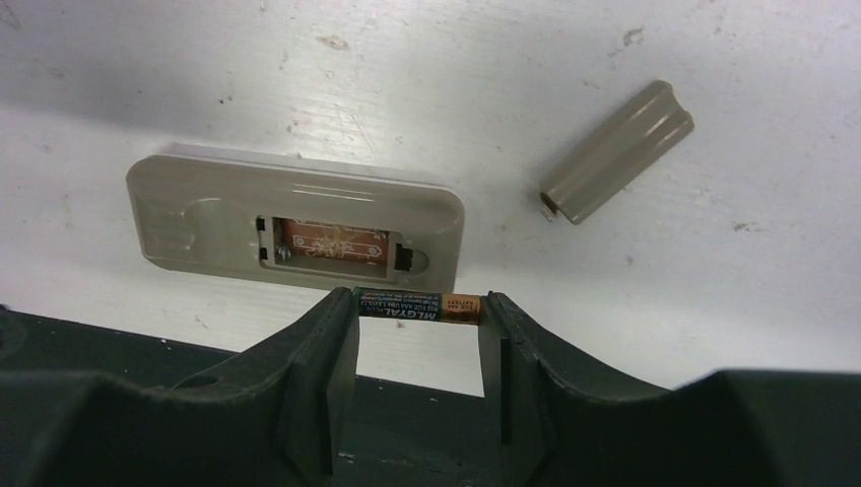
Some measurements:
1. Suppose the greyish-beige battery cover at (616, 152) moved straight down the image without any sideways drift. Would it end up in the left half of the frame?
no
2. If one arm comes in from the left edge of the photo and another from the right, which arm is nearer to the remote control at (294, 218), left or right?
left
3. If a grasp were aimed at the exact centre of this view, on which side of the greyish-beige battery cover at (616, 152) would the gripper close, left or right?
left
